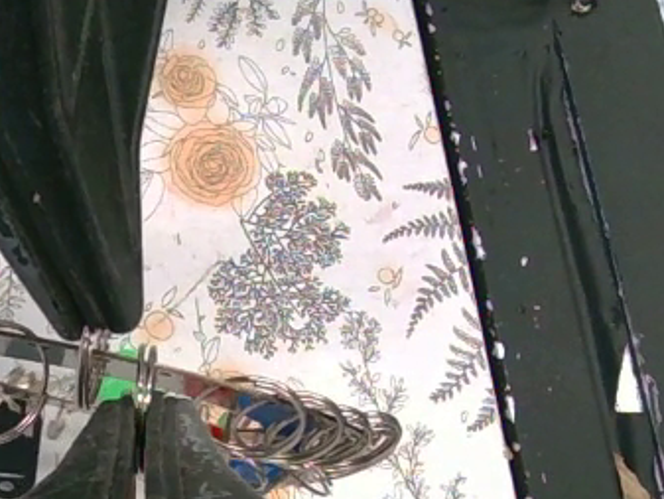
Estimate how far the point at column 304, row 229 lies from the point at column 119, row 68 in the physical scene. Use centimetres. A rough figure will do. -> About 25 cm apart.
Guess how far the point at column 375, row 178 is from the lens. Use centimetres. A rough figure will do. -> 40 cm.
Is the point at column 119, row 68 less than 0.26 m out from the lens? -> Yes.
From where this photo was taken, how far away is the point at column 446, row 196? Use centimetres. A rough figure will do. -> 40 cm.
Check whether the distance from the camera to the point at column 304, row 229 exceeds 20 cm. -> Yes.
